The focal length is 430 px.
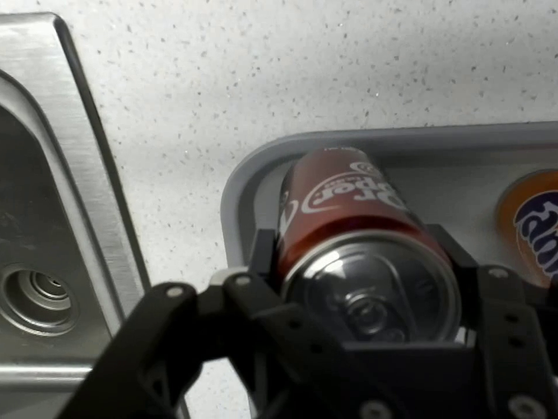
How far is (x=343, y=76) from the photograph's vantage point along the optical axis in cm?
24.9

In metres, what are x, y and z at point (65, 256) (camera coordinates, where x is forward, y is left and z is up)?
(0.328, 0.166, -0.036)

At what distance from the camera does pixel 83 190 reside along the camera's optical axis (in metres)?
0.29

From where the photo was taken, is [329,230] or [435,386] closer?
[435,386]

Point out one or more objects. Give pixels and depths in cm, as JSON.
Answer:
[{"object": "grey tray", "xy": [417, 137], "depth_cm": 25.8}, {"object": "red can", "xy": [342, 192], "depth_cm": 14.8}]

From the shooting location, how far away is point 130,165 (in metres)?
0.29

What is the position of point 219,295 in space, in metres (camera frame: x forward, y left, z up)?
(0.120, 0.017, -0.024)

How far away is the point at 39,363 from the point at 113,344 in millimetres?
371

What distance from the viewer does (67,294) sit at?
0.35 meters

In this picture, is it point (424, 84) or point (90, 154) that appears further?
point (90, 154)

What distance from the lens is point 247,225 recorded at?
29.5 centimetres

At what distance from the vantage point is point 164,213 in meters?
0.30

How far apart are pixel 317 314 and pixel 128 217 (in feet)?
0.71

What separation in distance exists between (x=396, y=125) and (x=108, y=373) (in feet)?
0.72

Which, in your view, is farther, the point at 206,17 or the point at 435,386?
the point at 206,17

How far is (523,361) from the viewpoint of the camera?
0.09m

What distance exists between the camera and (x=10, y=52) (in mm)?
251

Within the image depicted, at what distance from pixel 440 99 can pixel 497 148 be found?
44mm
